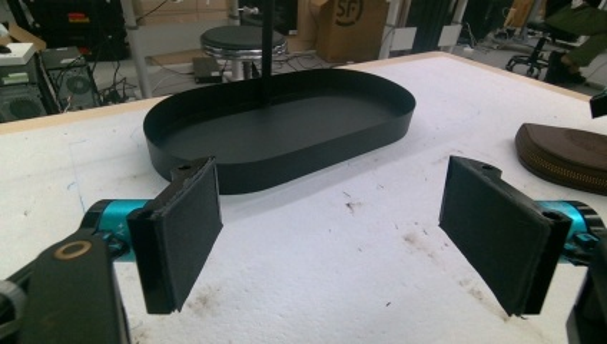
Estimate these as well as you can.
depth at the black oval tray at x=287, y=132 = 33.7cm.
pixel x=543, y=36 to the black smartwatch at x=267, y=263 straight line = Not in this picture.
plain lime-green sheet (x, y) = Not found.
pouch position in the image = x=566, y=154
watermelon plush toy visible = No.
